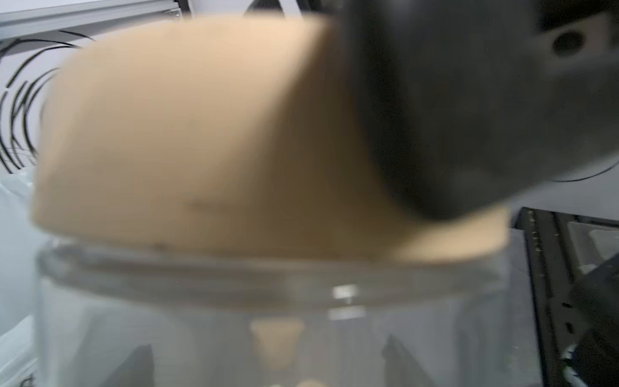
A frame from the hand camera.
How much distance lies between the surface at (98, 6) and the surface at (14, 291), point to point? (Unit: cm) Around 47.5 cm, point to point.
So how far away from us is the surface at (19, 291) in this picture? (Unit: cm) The camera is 25.4 cm from the surface at (19, 291).
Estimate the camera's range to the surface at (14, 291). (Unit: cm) 25.1 cm.
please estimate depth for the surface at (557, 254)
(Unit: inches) About 19.9 in from the camera.
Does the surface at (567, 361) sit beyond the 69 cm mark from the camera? No.
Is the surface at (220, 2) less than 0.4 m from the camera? No.
